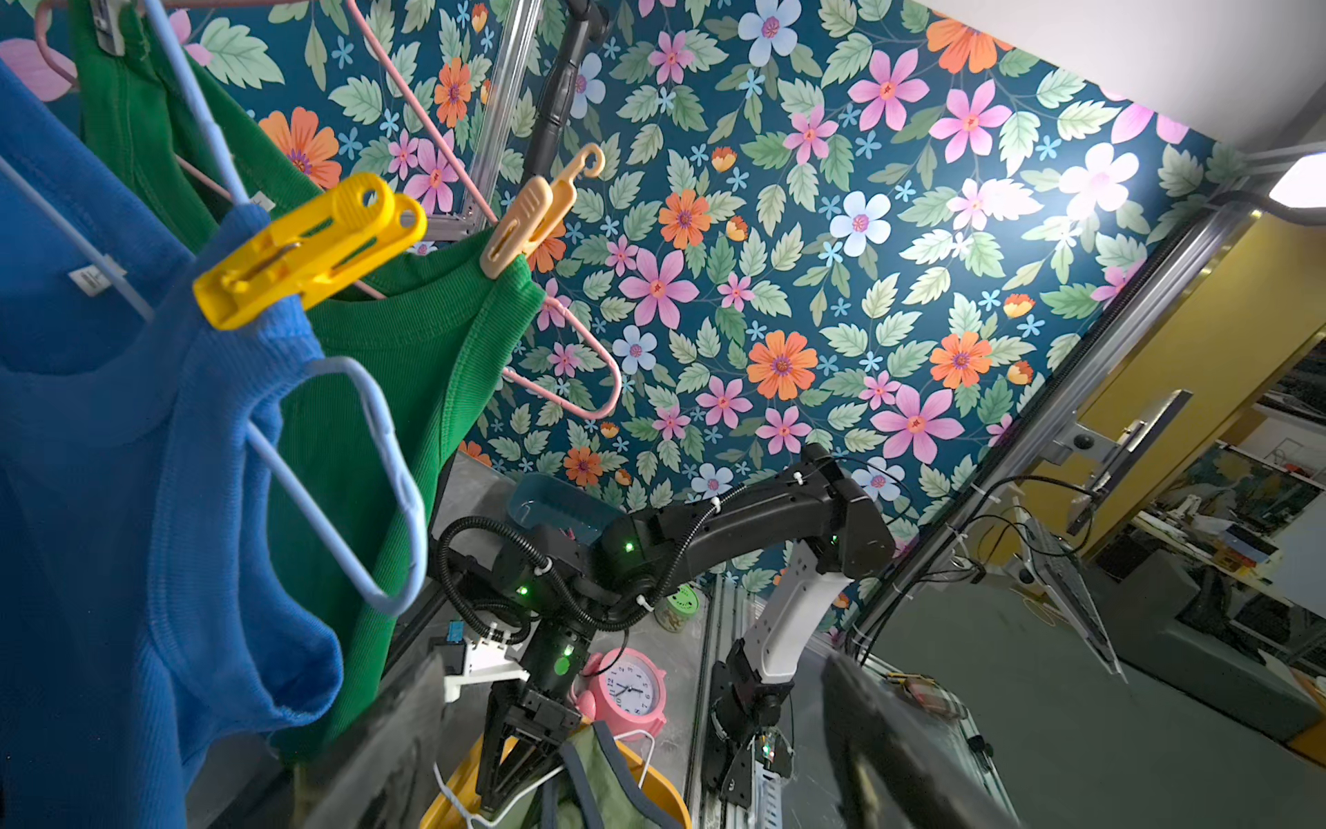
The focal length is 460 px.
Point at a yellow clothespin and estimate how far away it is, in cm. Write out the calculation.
Position in the image: (356, 226)
Endpoints: (205, 315), (407, 197)
Size in pixels = sqrt((407 - 205)^2 + (315 - 197)^2) = 234 px
Actual size ≈ 5.9 cm
Distance = focal length * actual size / size in pixels = 460 * 5.9 / 234 = 11.6 cm
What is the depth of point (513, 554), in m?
0.44
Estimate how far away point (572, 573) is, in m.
0.44
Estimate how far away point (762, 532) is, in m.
0.47
